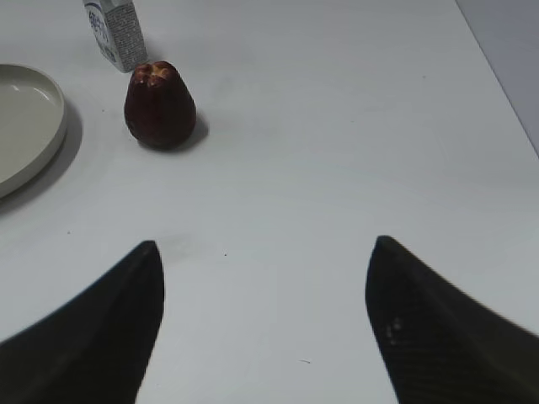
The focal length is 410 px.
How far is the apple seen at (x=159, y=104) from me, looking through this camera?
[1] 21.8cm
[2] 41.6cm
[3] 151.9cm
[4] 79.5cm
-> 2
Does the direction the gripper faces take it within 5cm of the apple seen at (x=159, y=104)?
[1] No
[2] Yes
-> 1
